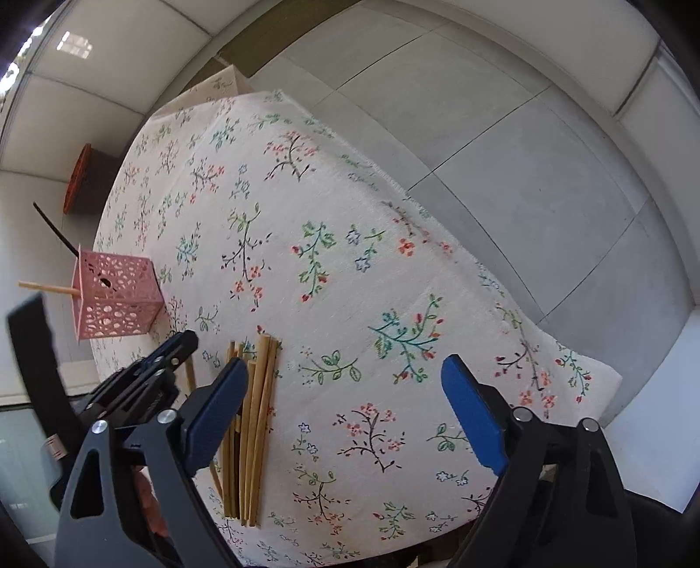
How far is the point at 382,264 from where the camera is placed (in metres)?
0.162

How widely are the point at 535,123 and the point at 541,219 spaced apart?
0.192 meters

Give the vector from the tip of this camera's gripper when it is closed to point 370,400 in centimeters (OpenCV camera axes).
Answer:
(1.5, 3.6, 3.5)

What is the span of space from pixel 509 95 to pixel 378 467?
23.62 inches

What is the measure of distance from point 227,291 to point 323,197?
110mm

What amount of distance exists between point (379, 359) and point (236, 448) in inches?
6.58

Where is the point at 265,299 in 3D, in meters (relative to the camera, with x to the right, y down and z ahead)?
(-0.060, 0.008, 0.195)

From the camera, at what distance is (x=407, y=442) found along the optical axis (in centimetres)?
15.4

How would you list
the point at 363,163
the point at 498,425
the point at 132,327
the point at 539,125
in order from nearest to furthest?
1. the point at 498,425
2. the point at 363,163
3. the point at 132,327
4. the point at 539,125

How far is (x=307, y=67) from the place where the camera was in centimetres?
50.0

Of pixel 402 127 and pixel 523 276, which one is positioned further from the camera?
pixel 402 127

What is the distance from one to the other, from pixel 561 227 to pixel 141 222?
62.8 centimetres

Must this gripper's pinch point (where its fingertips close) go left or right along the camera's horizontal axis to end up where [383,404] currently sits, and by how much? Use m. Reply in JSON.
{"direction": "right", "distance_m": 0.023}

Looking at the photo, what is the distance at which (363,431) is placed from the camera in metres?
0.166

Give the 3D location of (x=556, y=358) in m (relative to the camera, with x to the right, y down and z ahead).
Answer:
(0.157, 0.052, 0.151)

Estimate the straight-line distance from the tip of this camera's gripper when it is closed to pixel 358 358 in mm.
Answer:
40

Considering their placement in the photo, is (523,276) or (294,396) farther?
(523,276)

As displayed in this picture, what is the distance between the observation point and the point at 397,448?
6.16 inches

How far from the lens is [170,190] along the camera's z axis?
25.7 centimetres

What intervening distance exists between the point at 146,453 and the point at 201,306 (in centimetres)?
19.5

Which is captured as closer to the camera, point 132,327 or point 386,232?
point 386,232

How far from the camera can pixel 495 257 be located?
36.9 centimetres

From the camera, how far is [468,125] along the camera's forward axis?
1.232 ft

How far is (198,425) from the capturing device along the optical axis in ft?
0.219

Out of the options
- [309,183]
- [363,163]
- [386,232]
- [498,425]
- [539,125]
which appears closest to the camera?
[498,425]

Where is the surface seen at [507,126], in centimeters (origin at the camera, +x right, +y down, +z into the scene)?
(28.7, -28.9, 34.9)

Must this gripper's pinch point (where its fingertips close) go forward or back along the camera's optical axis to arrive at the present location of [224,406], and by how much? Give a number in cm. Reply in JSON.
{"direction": "back", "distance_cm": 4.4}
